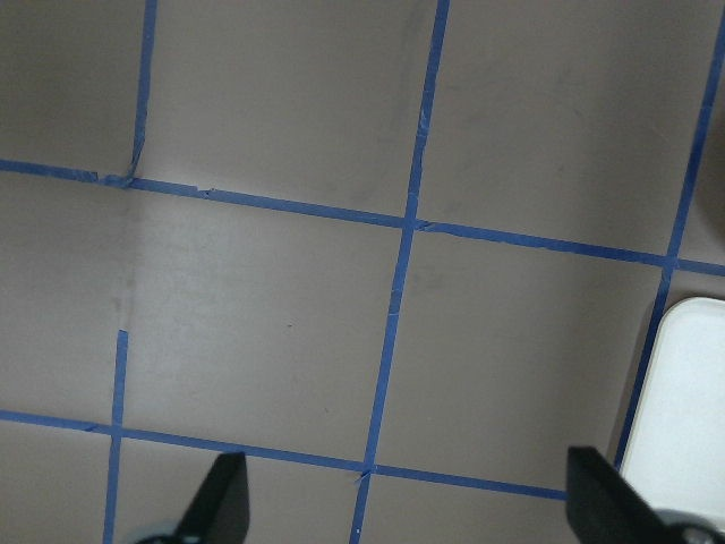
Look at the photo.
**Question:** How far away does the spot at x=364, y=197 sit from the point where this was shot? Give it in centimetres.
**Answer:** 46.6 centimetres

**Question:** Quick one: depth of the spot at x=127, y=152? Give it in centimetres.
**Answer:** 46.1 centimetres

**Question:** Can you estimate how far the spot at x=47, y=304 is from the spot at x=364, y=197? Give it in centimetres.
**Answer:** 31.0 centimetres

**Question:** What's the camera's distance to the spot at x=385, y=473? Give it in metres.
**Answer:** 0.512 metres

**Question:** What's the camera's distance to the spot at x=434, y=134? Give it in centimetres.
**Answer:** 45.5 centimetres

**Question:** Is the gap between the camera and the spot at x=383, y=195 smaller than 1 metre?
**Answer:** yes

